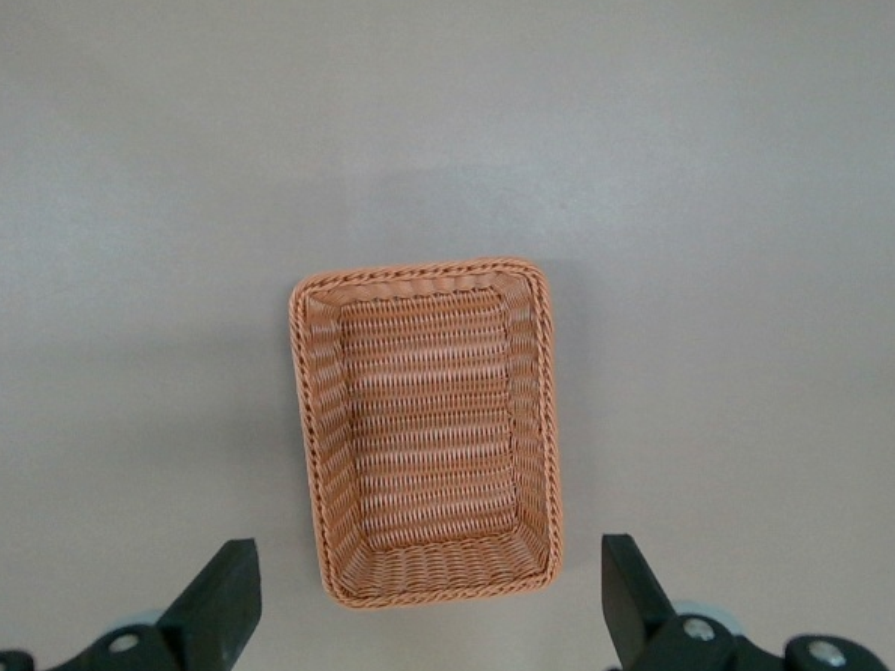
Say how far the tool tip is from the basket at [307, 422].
40.6 centimeters.
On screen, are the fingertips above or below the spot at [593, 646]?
Above.
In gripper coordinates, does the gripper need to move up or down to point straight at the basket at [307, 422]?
Down.
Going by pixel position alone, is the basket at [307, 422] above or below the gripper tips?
Above.
